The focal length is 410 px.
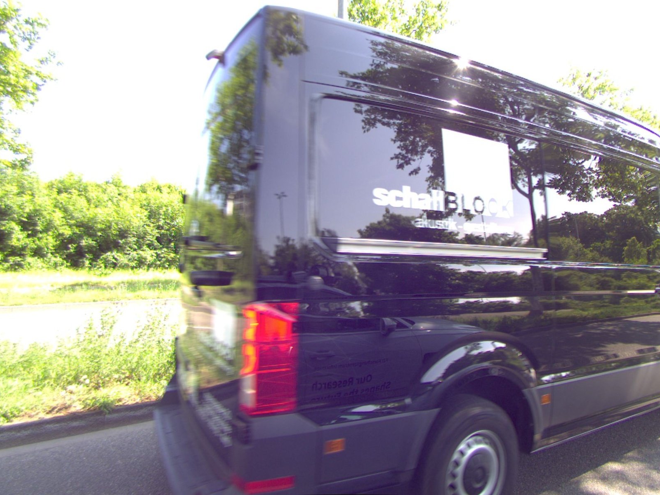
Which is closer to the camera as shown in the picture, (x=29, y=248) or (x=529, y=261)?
(x=29, y=248)

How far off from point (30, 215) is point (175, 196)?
41 cm

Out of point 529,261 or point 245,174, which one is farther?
point 529,261

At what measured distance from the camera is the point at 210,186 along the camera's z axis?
1.49 metres

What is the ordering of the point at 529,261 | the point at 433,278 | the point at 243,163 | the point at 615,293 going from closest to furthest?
the point at 243,163 < the point at 433,278 < the point at 529,261 < the point at 615,293

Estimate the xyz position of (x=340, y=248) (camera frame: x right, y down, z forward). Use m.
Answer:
(0.04, 0.00, 1.57)

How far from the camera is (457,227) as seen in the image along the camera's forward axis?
2.04 meters

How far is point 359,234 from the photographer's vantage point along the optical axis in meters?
1.79

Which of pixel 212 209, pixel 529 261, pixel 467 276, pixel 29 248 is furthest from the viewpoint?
pixel 529 261

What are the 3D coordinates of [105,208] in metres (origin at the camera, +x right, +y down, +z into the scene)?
(-0.73, -0.12, 1.37)

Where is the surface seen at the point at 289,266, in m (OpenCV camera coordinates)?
(-0.15, 0.07, 1.59)

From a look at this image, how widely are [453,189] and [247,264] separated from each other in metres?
1.13

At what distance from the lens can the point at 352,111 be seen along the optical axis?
5.40 feet

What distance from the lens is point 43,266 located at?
4.14ft

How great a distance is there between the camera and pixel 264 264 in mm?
1615

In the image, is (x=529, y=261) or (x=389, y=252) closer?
(x=389, y=252)

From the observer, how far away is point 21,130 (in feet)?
4.14

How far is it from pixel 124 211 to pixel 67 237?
18cm

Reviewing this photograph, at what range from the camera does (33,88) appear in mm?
1259

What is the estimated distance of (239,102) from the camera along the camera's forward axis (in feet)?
5.13

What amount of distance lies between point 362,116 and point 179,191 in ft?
2.55

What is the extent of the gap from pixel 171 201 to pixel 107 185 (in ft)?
0.64

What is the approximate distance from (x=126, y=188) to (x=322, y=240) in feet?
2.36
